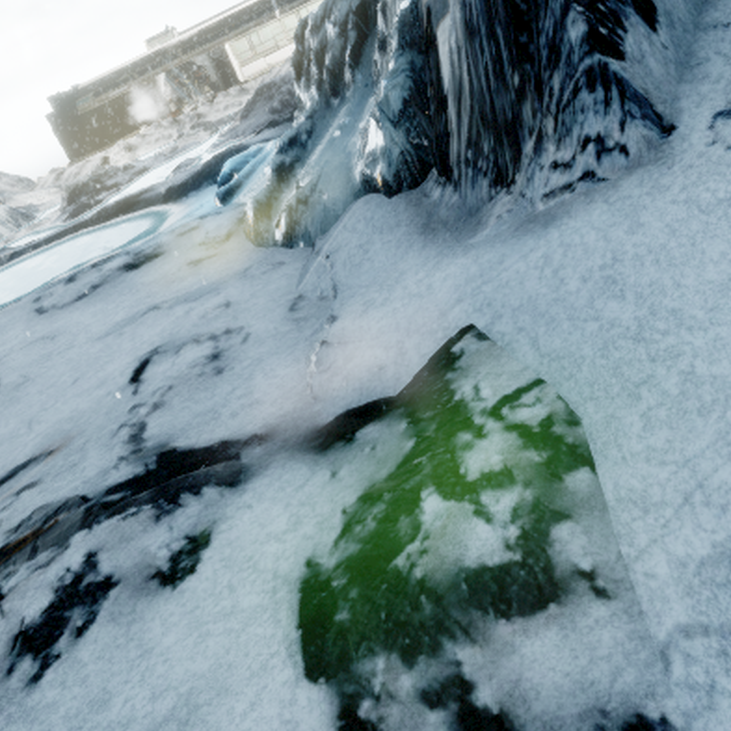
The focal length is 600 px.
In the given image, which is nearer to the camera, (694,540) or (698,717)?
(698,717)

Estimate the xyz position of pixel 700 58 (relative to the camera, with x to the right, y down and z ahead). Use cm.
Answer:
(247, -233, 462)

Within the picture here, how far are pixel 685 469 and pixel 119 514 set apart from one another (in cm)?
373

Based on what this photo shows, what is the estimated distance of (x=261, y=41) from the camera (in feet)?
122

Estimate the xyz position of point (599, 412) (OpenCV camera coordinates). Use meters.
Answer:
(1.26, 0.23, 3.59)

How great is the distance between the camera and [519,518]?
3318mm

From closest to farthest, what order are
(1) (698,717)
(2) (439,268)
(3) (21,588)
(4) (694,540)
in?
(1) (698,717) < (4) (694,540) < (3) (21,588) < (2) (439,268)

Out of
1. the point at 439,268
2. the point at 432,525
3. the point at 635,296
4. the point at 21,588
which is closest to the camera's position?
the point at 432,525

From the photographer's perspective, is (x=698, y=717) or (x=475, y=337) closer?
(x=698, y=717)

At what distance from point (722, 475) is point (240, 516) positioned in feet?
9.34

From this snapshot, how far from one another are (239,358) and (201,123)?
3166 cm

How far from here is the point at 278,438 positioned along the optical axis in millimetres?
5113

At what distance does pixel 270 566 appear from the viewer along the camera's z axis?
12.6 feet

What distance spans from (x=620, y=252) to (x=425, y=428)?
1753 millimetres

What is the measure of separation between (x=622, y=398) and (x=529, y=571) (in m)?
1.10

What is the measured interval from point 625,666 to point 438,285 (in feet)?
11.3

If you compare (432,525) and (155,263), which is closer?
(432,525)

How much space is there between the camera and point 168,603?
3.83 m

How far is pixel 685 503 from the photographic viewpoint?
3051 millimetres

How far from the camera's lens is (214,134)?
2895cm

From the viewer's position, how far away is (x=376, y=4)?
9.19 metres

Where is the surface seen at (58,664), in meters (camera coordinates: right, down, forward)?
(-1.90, 1.81, 3.65)

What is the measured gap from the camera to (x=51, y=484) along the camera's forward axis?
5636 mm
